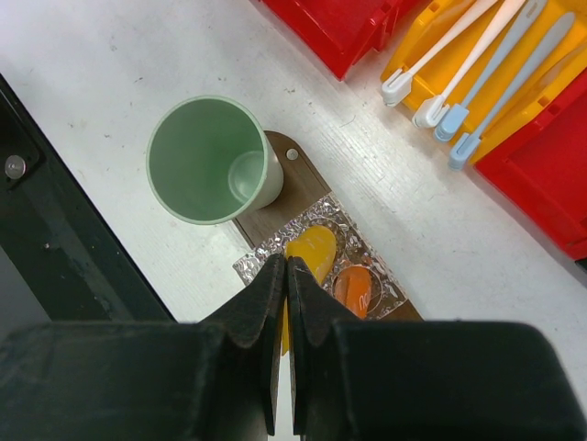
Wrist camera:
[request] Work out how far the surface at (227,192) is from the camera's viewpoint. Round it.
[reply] 36 centimeters
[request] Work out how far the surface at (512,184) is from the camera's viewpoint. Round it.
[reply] 31 centimeters
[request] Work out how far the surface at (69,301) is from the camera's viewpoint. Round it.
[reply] 44 centimeters
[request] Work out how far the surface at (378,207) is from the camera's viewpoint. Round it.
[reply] 37 centimeters
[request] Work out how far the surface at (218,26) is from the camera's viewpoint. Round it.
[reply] 40 centimeters
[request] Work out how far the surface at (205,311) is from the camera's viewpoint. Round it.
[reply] 41 centimeters
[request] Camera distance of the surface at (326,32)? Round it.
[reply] 33 centimeters
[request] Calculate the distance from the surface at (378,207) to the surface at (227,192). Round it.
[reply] 15 centimeters
